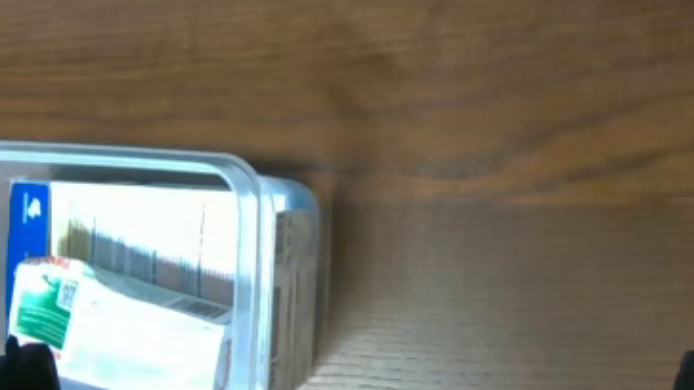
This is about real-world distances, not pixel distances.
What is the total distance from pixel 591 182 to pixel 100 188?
0.250m

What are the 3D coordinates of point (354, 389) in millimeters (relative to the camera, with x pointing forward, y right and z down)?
(321, 4, 99)

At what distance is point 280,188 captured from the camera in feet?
0.923

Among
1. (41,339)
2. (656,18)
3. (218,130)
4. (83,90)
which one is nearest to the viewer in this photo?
(656,18)

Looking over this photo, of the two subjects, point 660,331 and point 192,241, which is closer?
point 660,331

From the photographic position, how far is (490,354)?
0.984ft

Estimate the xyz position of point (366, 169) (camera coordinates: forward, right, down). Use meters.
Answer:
(0.320, 0.010, -0.014)

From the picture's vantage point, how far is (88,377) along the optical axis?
0.304 metres

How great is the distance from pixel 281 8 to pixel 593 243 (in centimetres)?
20.1

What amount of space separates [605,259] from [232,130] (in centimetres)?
20.3

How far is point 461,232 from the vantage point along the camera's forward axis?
0.304 m

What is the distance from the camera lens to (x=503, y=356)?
29.8cm

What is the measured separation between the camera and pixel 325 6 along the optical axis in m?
0.327

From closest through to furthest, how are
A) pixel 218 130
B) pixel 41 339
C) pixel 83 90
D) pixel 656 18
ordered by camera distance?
pixel 656 18 < pixel 41 339 < pixel 218 130 < pixel 83 90

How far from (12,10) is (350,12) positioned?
22.9 cm

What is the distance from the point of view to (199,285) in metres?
0.313

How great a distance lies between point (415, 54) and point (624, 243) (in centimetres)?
13.5

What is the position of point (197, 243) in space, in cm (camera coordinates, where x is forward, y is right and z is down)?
(31.4, -7.5, 2.4)

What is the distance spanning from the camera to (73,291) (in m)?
0.314

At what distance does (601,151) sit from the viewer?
28.3 centimetres

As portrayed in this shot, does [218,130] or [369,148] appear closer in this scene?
[369,148]

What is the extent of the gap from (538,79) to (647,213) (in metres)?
0.079

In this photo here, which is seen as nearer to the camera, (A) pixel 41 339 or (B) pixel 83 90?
(A) pixel 41 339
